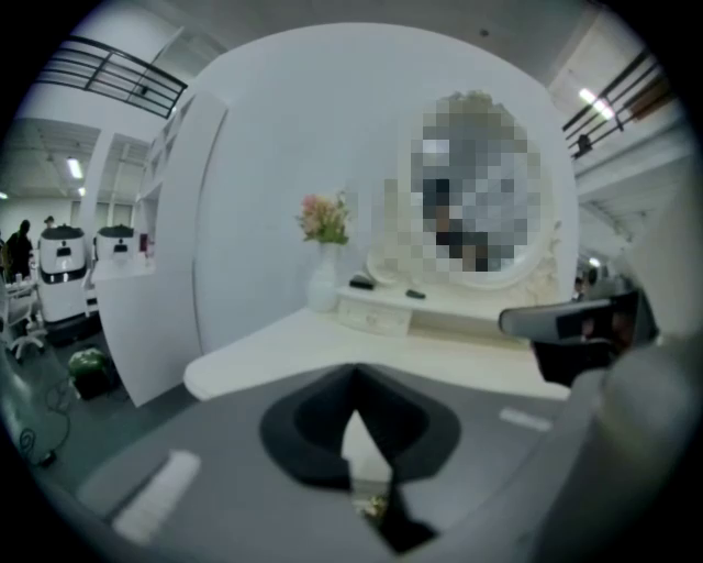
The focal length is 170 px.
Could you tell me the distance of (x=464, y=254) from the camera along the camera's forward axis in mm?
423

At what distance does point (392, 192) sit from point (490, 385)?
0.501 m

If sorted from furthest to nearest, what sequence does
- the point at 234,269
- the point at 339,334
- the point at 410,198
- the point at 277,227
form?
1. the point at 234,269
2. the point at 277,227
3. the point at 410,198
4. the point at 339,334

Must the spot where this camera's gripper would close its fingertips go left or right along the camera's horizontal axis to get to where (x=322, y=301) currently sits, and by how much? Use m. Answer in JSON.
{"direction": "left", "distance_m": 0.093}

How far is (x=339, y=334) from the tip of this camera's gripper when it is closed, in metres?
0.252

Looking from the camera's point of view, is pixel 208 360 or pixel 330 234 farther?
pixel 330 234

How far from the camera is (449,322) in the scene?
1.345 feet

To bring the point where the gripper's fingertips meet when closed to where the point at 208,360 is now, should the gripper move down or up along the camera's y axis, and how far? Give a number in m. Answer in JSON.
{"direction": "down", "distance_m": 0.064}

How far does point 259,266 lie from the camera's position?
646 mm

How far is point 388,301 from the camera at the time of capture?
0.349 meters

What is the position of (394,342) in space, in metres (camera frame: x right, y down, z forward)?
(0.092, 0.132, 0.343)

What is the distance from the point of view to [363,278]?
1.540 feet

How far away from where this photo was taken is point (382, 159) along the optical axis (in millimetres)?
455

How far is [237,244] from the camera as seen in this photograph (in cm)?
66.9

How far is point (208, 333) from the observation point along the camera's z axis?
2.745ft

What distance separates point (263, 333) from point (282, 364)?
0.107 m

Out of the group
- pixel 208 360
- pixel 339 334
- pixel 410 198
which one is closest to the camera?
pixel 208 360

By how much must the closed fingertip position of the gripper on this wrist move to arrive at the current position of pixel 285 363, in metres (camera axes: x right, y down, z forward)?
(-0.112, 0.072, 0.120)

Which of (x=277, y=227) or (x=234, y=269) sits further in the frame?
(x=234, y=269)

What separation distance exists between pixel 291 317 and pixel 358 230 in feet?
1.053

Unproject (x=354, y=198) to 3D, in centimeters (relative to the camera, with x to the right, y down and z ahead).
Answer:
(0.5, -26.6, 49.4)

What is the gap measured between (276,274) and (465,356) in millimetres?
666

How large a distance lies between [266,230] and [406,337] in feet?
2.096

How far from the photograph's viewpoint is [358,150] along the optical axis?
473 mm

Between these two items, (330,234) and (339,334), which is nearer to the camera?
(339,334)

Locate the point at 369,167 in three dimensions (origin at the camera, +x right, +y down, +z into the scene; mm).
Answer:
(55, -368, 470)

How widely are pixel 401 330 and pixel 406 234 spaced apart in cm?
25.8
